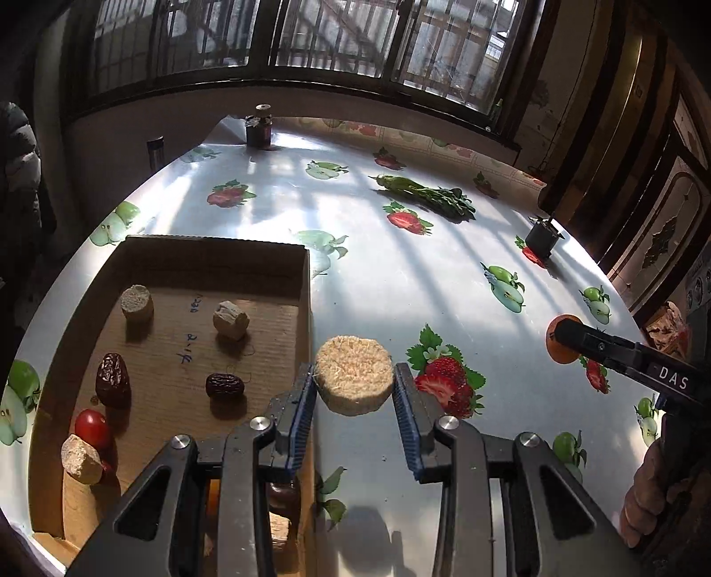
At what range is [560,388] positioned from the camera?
237mm

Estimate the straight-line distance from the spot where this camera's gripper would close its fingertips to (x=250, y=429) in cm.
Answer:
6.6

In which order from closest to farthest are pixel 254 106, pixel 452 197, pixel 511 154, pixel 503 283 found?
pixel 503 283, pixel 452 197, pixel 254 106, pixel 511 154

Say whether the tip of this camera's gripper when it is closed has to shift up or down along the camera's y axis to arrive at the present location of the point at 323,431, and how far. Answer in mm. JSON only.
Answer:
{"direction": "down", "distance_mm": 57}

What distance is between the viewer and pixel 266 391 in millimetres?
182

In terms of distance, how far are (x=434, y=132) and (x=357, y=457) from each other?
4.396 ft

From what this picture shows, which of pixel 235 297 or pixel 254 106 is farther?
pixel 254 106

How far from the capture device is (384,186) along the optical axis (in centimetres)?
45.0

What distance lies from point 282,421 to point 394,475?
12.8 cm

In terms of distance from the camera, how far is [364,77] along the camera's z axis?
38.87 inches

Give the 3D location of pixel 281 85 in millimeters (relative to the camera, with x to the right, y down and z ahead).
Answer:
(-317, -935, 896)

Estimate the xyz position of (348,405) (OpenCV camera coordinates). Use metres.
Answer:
(-0.002, 0.042, 0.103)

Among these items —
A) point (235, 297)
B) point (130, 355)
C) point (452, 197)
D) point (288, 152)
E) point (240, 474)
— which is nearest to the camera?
point (240, 474)

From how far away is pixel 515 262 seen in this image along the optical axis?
39.3cm

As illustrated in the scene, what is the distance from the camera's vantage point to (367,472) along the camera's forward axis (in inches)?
6.22

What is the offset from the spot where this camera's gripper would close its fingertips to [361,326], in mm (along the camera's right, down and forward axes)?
(7, -11, 112)

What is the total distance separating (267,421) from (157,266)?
23.8cm

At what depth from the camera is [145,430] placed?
0.435 ft

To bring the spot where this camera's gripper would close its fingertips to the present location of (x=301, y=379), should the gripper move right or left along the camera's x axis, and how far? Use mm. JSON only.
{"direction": "left", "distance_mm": 21}

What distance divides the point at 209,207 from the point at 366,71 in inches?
47.58

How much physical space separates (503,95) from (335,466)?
161.9cm

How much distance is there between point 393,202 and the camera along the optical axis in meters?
0.43

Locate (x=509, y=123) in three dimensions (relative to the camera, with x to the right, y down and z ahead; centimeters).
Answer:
(79.6, -89.9, 101.5)

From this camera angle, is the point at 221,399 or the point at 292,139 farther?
the point at 292,139

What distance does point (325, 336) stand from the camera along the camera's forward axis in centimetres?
22.8

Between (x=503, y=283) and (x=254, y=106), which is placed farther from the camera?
(x=254, y=106)

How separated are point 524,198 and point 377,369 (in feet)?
2.52
